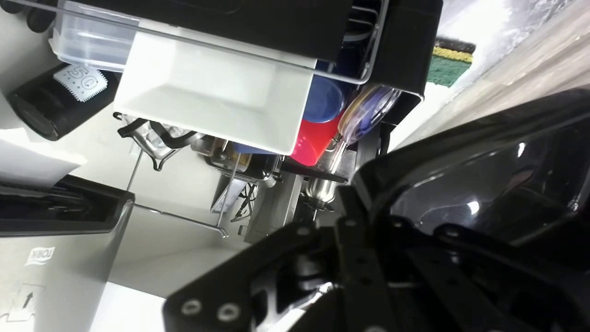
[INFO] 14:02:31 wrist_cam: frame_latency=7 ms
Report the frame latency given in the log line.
7 ms
Need depth of the surface at 180,210 from the camera. Measure in millimetres.
1161 mm.
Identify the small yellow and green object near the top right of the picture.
It looks like a kitchen sponge with a green scouring side.
Which has more distance from the camera: the surface at 333,168 or the surface at 140,213?
The surface at 333,168.
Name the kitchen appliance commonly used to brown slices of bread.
A toaster
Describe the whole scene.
The camera looks at a cluttered wire rack holding kitchen items, including a white rectangular dish, a clear plastic container and some metal utensils. Black mechanical parts and a glossy dark surface fill the lower right. A pale countertop or wall surface shows at the upper right.
Which of the white dish at 216,87 and the box at 488,184 is at the greater distance from the camera?
The white dish.
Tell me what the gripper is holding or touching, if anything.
Nothing that can be clearly seen
